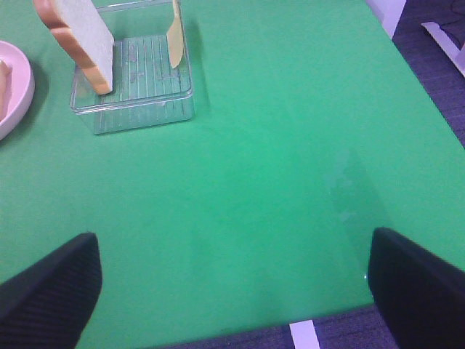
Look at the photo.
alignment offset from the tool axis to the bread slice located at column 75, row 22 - 6.4 inches to the left; 2.8 inches up
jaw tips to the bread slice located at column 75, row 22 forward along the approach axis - 12.8 inches
